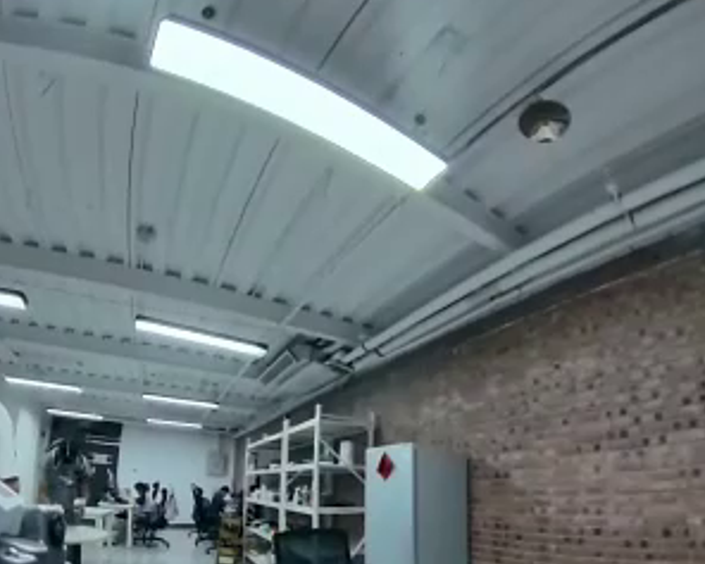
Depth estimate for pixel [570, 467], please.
Around 1.54m.
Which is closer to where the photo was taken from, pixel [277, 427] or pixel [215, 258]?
It looks like pixel [215, 258] is nearer.
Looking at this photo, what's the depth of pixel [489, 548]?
About 1.73m.
